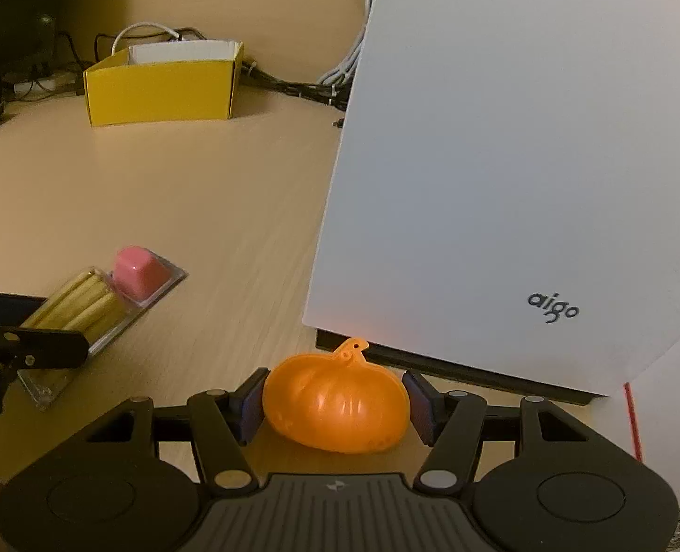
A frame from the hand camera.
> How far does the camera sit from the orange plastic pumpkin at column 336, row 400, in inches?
approx. 4.5 inches
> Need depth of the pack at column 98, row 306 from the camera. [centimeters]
approx. 15.4 centimeters
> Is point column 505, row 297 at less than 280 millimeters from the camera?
yes
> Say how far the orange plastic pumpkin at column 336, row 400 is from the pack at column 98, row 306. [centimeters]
approx. 13.7 centimeters
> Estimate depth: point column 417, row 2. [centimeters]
approx. 7.1 centimeters
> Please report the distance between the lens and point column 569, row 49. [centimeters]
approx. 7.3 centimeters
